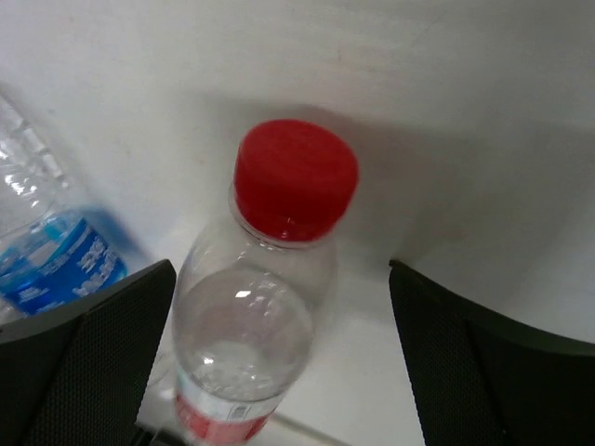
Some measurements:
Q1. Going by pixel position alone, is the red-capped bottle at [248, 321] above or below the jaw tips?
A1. Below

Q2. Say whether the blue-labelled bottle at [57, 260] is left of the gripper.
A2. Yes

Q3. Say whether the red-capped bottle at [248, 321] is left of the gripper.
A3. Yes

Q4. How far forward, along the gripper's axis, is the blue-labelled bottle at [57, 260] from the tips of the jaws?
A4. 2.2 cm

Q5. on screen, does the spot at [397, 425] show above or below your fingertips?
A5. Below

